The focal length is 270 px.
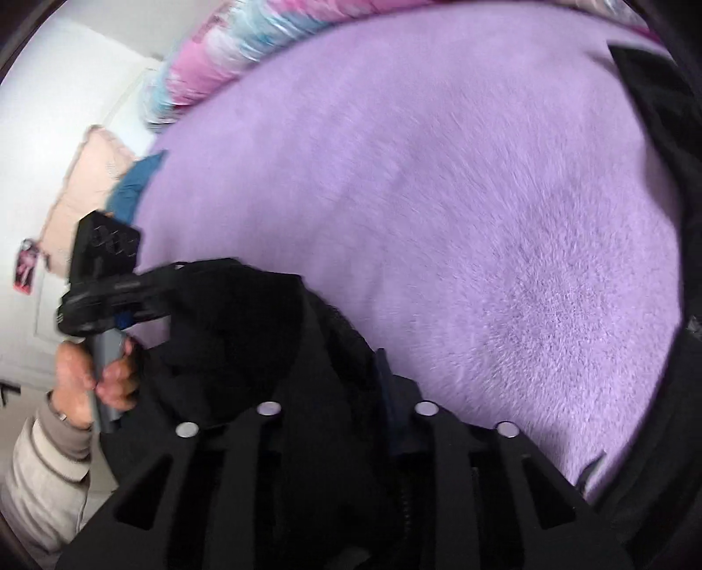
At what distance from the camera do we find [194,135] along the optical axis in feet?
1.658

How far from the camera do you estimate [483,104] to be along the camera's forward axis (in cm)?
14.1

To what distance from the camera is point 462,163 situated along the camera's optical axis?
0.465ft

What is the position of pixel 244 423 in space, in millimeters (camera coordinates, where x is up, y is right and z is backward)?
(-39, -32, -74)

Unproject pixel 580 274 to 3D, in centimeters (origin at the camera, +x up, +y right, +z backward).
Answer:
(1.1, 11.1, -9.4)

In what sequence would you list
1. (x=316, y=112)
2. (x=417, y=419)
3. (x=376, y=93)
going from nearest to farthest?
(x=417, y=419), (x=376, y=93), (x=316, y=112)

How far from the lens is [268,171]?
0.847 ft

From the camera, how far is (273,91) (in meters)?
0.337

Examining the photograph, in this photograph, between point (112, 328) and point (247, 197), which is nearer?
point (112, 328)

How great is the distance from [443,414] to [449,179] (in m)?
0.131

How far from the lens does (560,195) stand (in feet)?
0.346

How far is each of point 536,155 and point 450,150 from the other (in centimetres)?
5.7

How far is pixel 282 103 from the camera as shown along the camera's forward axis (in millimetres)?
299

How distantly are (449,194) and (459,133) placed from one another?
0.053 meters

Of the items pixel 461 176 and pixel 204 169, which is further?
pixel 204 169

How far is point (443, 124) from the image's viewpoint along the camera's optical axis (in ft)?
0.512

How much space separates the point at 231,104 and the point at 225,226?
0.378 metres

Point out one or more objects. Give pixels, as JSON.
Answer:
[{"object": "garment", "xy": [246, 316]}, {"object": "pale pillow", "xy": [83, 184]}]
